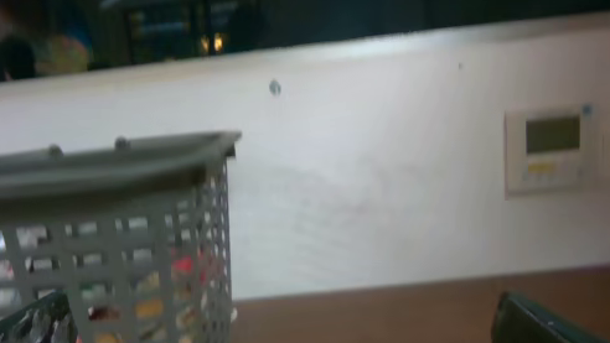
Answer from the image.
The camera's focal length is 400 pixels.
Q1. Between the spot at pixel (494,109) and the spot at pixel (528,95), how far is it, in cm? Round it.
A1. 5

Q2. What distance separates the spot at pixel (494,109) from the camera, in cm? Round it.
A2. 61

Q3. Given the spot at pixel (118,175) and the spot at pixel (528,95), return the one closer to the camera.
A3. spot at pixel (118,175)

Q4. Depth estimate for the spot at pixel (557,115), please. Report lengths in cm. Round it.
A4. 61

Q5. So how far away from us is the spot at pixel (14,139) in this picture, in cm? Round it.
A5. 60

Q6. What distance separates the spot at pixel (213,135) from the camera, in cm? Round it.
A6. 54

